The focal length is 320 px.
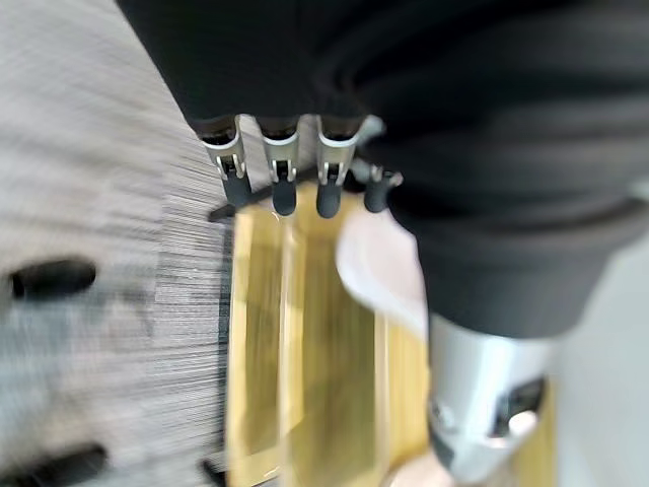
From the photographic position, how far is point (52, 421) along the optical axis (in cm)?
51.3

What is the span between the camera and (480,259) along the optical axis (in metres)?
0.07

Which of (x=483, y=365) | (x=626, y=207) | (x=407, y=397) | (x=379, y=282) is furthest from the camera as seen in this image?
(x=407, y=397)

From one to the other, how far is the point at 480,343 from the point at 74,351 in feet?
2.20

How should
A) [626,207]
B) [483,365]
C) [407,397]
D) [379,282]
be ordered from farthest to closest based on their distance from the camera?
1. [407,397]
2. [379,282]
3. [483,365]
4. [626,207]

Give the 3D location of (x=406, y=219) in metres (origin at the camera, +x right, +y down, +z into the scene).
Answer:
(0.018, -0.011, 0.076)

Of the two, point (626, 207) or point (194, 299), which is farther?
point (194, 299)

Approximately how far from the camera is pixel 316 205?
15.5cm

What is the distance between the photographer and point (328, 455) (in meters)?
0.48

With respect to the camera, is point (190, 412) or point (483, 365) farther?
point (190, 412)

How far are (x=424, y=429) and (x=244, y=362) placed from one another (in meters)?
0.36

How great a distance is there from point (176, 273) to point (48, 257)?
0.20 meters

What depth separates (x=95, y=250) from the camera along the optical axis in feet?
1.83

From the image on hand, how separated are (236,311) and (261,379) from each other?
145 millimetres

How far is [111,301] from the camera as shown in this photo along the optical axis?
571 mm

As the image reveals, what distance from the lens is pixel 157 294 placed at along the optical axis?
2.029 ft

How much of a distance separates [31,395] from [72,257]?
0.23 metres

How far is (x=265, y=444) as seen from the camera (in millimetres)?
628

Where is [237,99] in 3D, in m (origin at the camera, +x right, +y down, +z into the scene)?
(-0.022, -0.038, 0.073)

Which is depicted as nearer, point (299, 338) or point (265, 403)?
point (299, 338)

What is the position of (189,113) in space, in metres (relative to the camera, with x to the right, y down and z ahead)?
(-0.037, -0.038, 0.080)

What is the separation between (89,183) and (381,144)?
665 mm

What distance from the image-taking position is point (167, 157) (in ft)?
2.08
